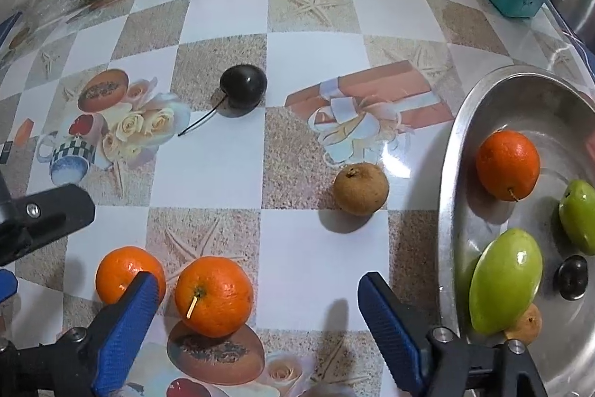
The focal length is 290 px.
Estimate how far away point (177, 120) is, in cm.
17.6
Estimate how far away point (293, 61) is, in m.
0.172
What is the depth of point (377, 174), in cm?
12.5
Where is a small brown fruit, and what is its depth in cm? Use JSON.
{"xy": [361, 186], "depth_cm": 12.4}
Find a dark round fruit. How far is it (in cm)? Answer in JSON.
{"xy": [245, 84], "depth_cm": 15.4}
